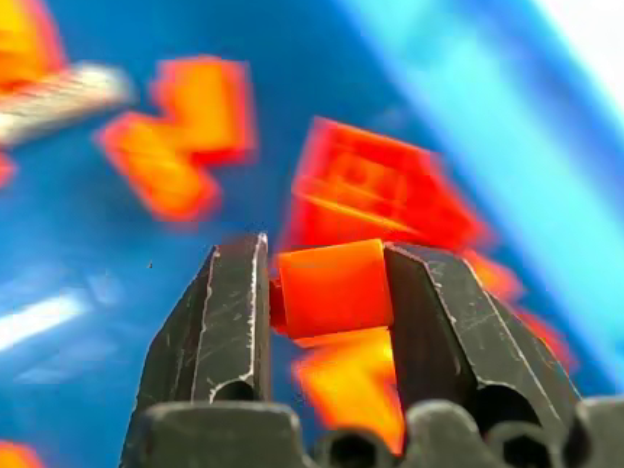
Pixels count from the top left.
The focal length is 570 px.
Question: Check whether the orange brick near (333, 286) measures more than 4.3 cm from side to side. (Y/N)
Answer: N

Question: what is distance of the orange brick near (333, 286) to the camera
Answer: Estimated at 10.5 cm.

